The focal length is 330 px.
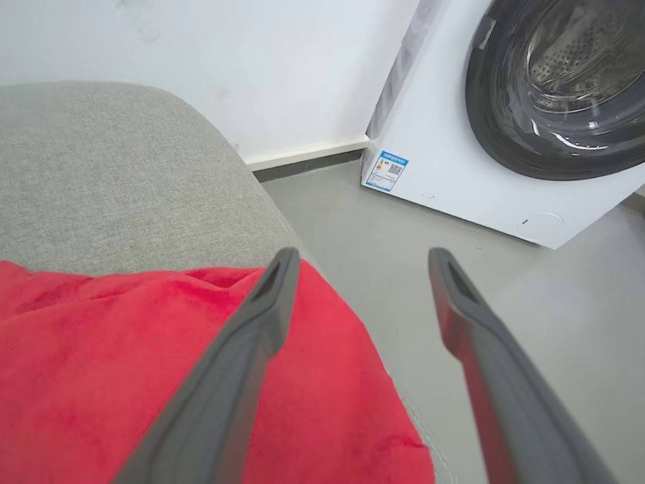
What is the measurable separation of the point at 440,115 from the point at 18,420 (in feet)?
2.372

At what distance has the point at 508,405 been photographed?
0.192ft

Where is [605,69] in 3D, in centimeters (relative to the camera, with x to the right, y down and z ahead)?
(50.7, -31.1, 51.6)

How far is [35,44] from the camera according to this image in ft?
1.282

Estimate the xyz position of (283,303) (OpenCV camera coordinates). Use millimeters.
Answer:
(-10, 17, 91)

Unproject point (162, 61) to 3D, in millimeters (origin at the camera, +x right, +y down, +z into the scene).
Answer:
(-224, -255, 478)

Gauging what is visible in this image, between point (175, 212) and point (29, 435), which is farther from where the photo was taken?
point (175, 212)

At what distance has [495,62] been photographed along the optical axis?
525mm

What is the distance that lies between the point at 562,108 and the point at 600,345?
1.835 feet

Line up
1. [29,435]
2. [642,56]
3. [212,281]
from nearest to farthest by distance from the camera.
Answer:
[29,435] → [212,281] → [642,56]

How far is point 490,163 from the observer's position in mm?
718

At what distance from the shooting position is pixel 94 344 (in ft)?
0.480

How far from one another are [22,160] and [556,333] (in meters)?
0.920

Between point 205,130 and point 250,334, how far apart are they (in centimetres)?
28.9

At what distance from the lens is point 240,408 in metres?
0.067

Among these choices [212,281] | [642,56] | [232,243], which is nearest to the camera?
[212,281]

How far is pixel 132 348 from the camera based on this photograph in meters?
0.148

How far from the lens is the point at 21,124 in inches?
9.69

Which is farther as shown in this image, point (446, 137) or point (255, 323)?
point (446, 137)

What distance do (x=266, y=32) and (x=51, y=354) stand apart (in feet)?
1.753

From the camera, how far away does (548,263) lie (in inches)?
33.68

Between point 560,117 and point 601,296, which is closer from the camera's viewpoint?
point 560,117

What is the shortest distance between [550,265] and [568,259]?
86 millimetres
